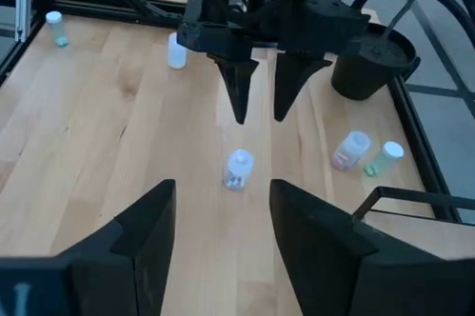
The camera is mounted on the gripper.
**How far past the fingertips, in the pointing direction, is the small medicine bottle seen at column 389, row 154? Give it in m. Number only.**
0.308

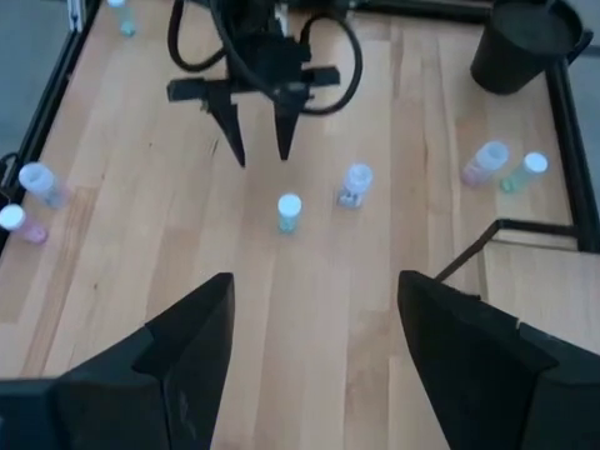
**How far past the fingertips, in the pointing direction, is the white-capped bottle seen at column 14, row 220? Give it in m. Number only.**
0.315

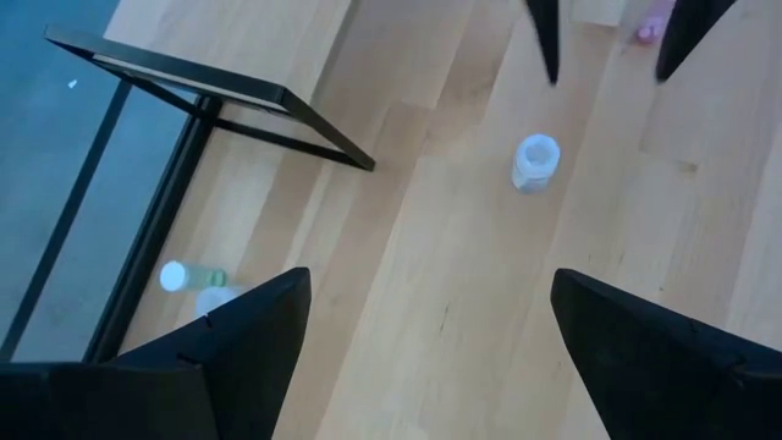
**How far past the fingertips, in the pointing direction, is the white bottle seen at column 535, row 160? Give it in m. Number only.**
0.219

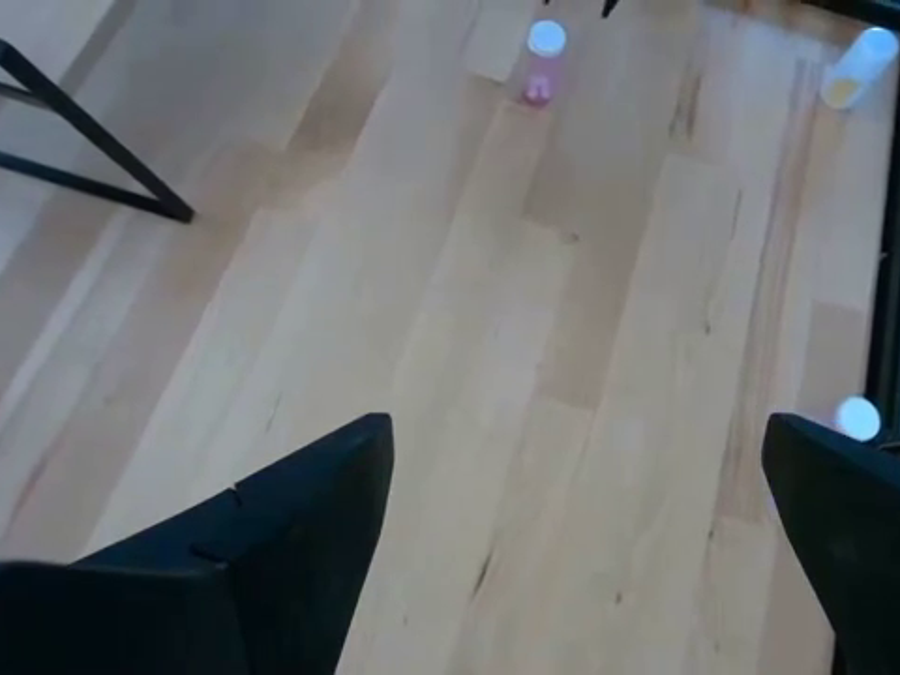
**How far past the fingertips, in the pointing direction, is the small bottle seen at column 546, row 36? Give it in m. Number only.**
0.396

